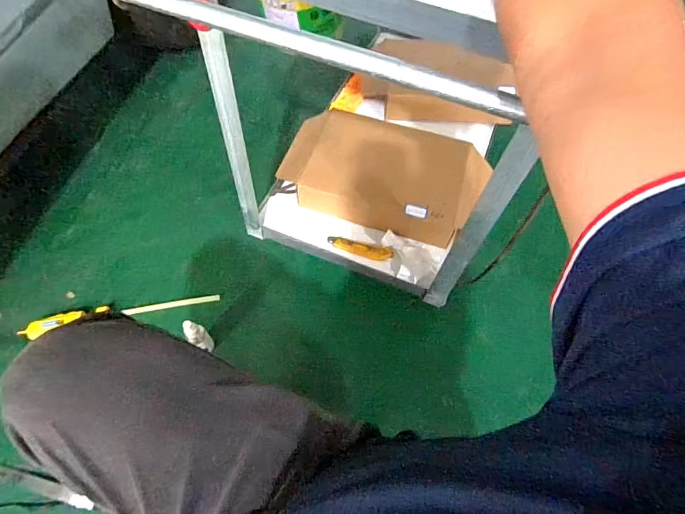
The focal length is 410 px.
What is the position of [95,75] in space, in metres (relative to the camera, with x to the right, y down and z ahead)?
(-0.671, -0.497, 1.136)

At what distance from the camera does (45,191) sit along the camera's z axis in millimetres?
1061

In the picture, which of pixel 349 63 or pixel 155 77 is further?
pixel 155 77

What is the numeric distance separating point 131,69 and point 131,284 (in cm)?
65.6

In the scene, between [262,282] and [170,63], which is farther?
[170,63]

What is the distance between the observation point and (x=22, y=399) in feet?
1.362

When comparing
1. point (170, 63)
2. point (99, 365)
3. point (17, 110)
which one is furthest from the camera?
point (170, 63)

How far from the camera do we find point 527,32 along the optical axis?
27.7 centimetres

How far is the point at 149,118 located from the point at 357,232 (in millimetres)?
769

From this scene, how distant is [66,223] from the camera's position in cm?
106.3

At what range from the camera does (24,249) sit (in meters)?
1.007

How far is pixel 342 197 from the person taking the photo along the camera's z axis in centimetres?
93.1

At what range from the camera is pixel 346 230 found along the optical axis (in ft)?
3.067

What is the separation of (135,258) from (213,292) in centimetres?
21.7

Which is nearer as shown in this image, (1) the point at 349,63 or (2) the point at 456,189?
(1) the point at 349,63

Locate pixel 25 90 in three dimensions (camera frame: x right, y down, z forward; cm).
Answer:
(-68.1, -35.9, 90.6)

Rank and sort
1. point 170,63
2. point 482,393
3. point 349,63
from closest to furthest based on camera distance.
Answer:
1. point 349,63
2. point 482,393
3. point 170,63

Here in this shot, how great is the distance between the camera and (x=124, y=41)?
1.171 metres

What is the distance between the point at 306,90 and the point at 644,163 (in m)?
1.255

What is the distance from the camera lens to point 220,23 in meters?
0.397

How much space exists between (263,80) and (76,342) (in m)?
1.027

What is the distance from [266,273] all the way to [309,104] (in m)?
0.634

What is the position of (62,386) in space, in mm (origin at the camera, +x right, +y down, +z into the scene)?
(-278, 128, 424)
